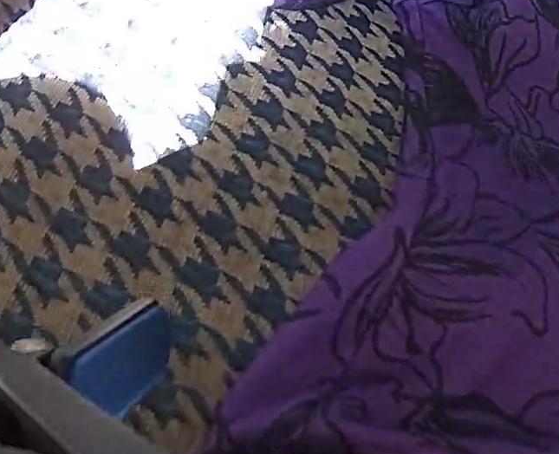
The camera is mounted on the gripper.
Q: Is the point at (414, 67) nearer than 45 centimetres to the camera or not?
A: yes
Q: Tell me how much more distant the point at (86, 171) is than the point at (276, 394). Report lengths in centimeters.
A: The front-to-back separation from the point at (276, 394) back to the point at (86, 171) is 5.1 centimetres.
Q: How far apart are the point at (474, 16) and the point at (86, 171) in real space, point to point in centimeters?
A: The actual distance between the point at (474, 16) and the point at (86, 171) is close to 22.0 centimetres.
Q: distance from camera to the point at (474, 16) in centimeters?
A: The z-distance from the camera to the point at (474, 16) is 32.4 centimetres.
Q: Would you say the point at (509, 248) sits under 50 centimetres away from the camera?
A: yes
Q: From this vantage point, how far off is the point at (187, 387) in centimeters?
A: The distance from the camera to the point at (187, 387) is 19.2 centimetres.
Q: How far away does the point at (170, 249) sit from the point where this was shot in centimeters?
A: The range from the camera to the point at (170, 249) is 21.9 centimetres.
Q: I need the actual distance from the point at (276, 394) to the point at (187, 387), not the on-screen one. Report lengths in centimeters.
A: The distance separating the point at (276, 394) and the point at (187, 387) is roughly 2.9 centimetres.
